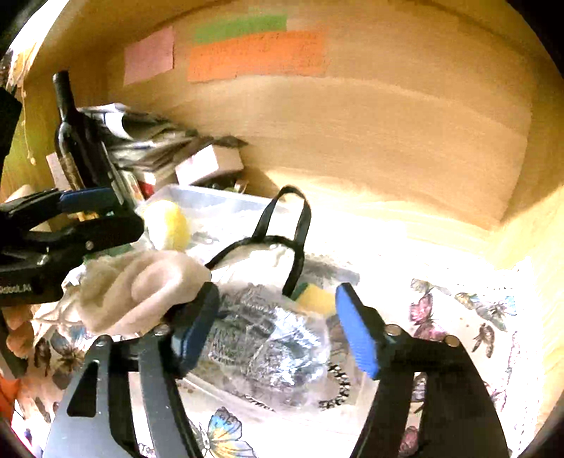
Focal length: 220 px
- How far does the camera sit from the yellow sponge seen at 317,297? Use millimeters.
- Approximately 151 millimeters
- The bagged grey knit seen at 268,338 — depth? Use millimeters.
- Approximately 109 millimeters
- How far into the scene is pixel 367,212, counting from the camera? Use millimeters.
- Approximately 298 millimeters
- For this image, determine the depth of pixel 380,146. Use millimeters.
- Approximately 238 millimeters
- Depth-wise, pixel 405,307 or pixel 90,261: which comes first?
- Pixel 90,261
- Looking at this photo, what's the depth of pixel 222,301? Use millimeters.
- Approximately 132 millimeters
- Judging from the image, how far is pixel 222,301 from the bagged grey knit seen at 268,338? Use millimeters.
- Approximately 40 millimeters
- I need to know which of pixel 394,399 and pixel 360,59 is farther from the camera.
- Pixel 360,59
